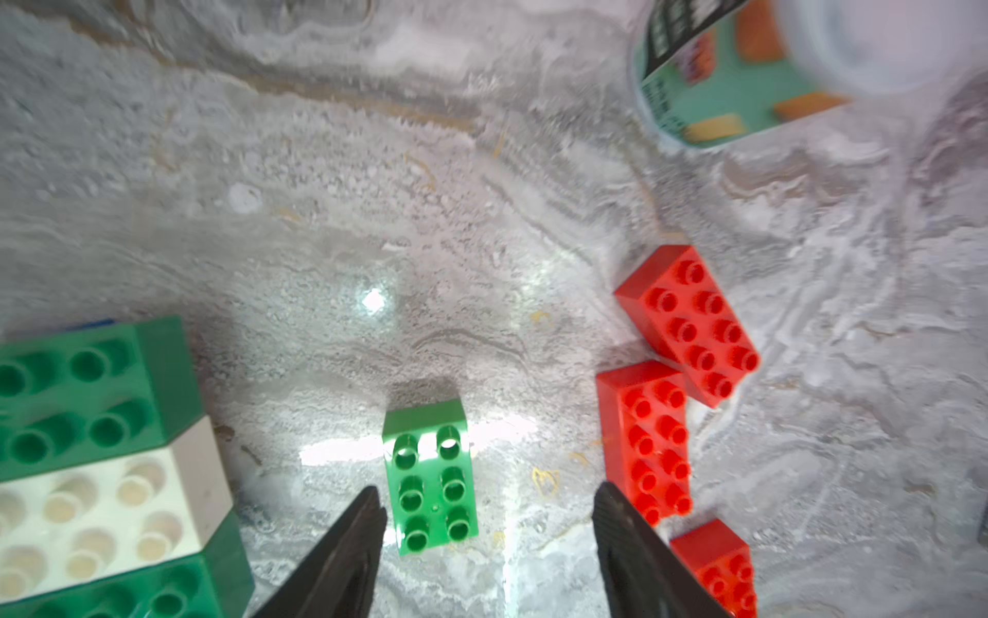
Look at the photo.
Q1. How wide does the green brick at column 427, row 441 measure? [cm]
A1. 3.1 cm

